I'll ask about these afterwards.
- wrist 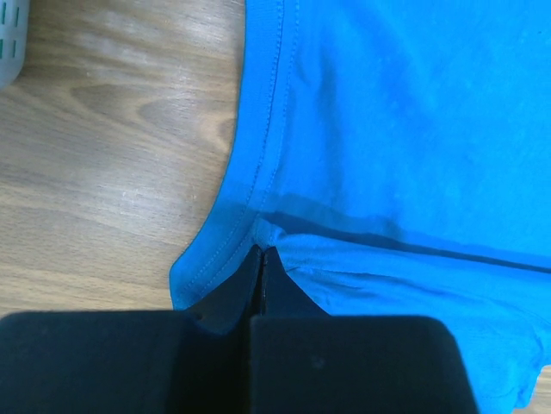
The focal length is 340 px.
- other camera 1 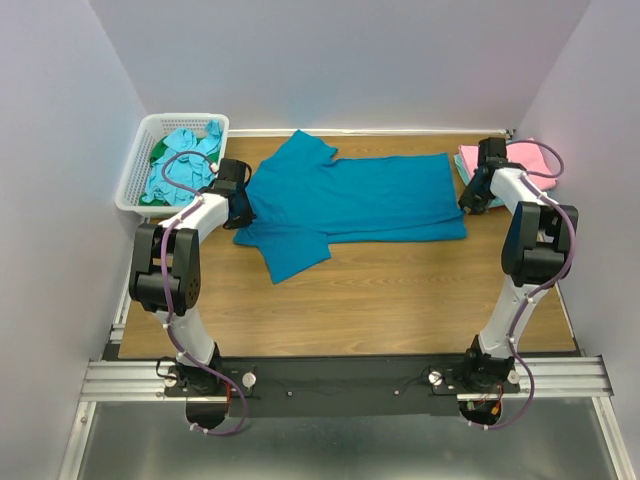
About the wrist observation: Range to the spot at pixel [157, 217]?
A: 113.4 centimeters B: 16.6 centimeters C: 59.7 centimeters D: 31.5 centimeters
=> B
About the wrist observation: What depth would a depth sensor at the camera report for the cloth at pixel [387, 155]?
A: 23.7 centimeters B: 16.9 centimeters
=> B
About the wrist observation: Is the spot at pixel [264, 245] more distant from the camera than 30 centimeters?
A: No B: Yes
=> A
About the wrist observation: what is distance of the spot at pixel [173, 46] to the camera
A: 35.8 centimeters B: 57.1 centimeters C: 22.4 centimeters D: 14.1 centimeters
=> D
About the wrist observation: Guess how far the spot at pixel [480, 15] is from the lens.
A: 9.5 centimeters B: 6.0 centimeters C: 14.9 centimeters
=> C
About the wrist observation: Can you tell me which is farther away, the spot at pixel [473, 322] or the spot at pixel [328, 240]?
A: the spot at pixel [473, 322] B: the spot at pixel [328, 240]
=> A
